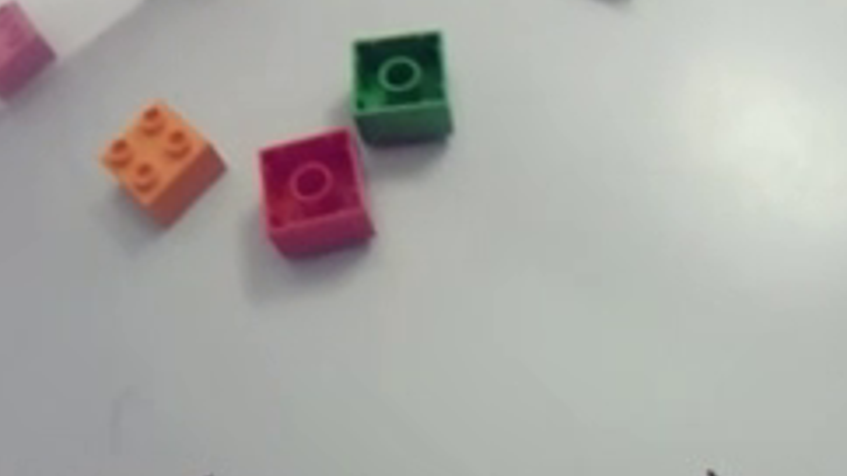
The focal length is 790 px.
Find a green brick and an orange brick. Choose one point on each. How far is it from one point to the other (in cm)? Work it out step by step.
Green brick: at (400, 92), depth: about 25.5 cm
Orange brick: at (159, 159), depth: about 25.7 cm
Gap in the image plane: about 8.6 cm
Depth gap = 25.7 - 25.5 = 0.2 cm
Distance = sqrt(gap in the image plane^2 + depth gap^2) = sqrt(8.6^2 + 0.2^2) = 8.6 cm
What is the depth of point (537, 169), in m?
0.263
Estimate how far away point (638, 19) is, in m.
0.281
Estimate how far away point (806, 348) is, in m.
0.234
